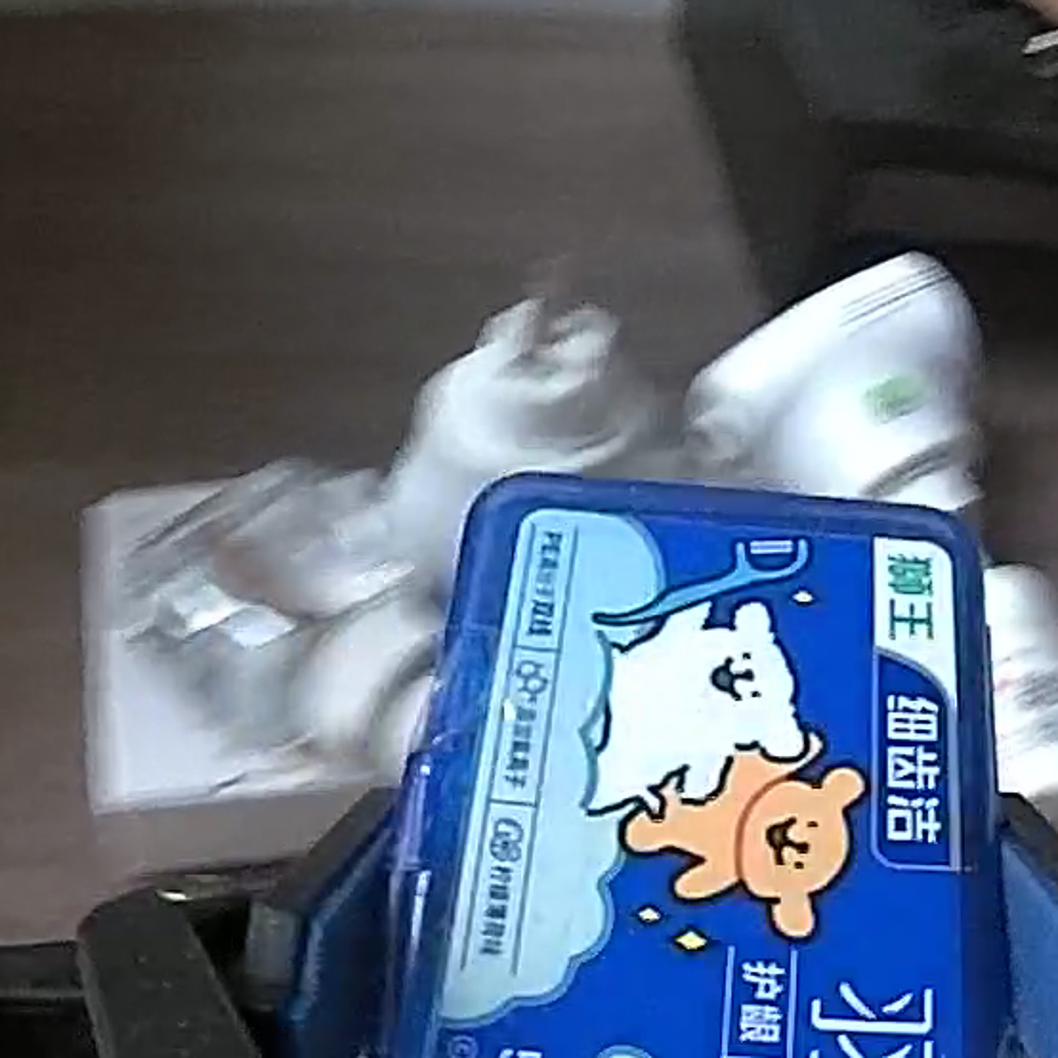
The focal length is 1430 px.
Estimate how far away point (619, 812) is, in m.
0.131
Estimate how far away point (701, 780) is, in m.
0.134
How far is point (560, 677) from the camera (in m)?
0.140
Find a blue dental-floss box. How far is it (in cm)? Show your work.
Pixel: (699, 818)
Opposite edges: (394, 867), (999, 886)
Size in pixels = √((999 − 394)² + (886 − 867)²) = 605 px
Real size ≈ 5.6 cm
Depth = focal length × real size ÷ size in pixels = 1430 × 5.6 ÷ 605 = 13.2 cm
